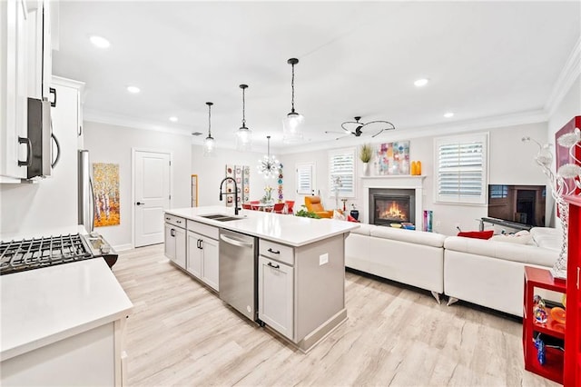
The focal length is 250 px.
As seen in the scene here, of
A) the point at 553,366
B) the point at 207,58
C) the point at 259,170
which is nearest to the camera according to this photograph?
the point at 553,366

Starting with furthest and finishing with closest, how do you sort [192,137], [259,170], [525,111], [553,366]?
[259,170]
[192,137]
[525,111]
[553,366]

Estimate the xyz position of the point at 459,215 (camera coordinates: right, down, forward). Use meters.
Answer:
(3.65, 0.48, 5.30)

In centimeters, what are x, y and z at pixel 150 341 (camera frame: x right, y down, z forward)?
(-122, 128, 213)

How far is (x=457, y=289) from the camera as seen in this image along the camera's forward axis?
2.64 meters

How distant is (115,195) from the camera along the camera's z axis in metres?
4.86

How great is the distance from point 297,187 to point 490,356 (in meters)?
7.01

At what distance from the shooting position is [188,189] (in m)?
5.94

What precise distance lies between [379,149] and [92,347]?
6695 millimetres

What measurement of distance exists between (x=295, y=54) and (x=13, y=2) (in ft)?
7.11

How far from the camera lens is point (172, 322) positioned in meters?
2.41

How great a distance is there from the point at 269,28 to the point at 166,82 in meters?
1.86

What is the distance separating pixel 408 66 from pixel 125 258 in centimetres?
527

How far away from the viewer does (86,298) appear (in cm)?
90

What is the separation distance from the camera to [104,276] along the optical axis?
3.61 feet

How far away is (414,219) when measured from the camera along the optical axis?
19.6 ft

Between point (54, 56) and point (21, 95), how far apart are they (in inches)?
100

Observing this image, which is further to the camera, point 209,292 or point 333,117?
point 333,117

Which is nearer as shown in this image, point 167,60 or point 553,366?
point 553,366

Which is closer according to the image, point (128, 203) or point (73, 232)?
point (73, 232)

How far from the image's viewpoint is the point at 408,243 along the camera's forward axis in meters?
2.92

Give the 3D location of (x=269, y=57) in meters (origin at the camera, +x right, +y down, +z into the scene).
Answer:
(-0.23, -1.43, 2.60)

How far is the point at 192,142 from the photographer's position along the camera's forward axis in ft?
22.5
